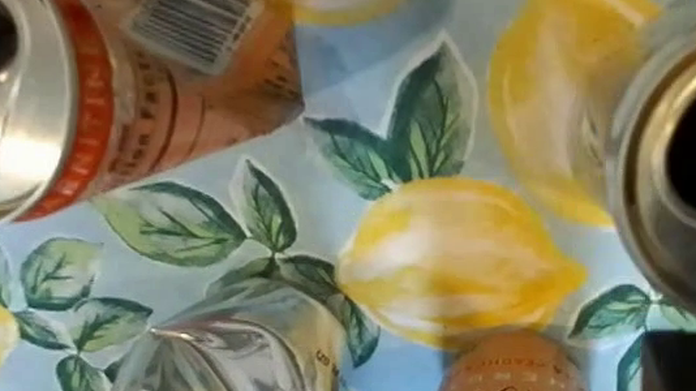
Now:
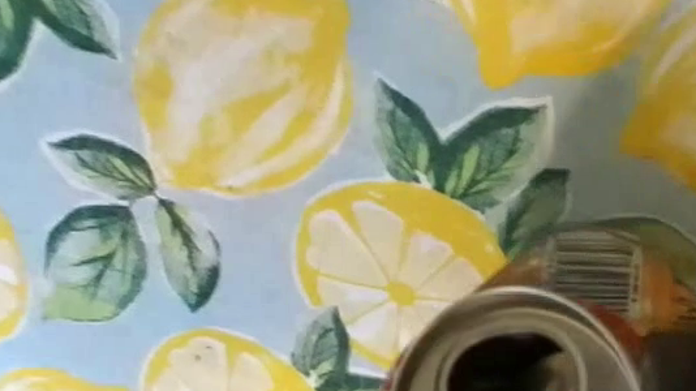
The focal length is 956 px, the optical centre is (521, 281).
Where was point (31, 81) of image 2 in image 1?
out of view
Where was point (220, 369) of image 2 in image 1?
out of view
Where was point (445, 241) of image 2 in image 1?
out of view
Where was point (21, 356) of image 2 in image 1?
out of view
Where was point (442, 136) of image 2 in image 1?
out of view
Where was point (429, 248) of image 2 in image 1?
out of view
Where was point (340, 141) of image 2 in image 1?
out of view
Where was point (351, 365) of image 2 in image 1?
out of view
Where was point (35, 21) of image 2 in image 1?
out of view
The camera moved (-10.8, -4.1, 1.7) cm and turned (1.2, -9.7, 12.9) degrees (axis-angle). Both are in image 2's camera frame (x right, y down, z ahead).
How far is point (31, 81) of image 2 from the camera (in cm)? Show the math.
Match in image 1: out of view, so can't triangulate
Estimated depth ≈ 31.4 cm
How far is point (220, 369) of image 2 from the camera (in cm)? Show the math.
Match in image 1: out of view, so can't triangulate
Estimated depth ≈ 35.8 cm
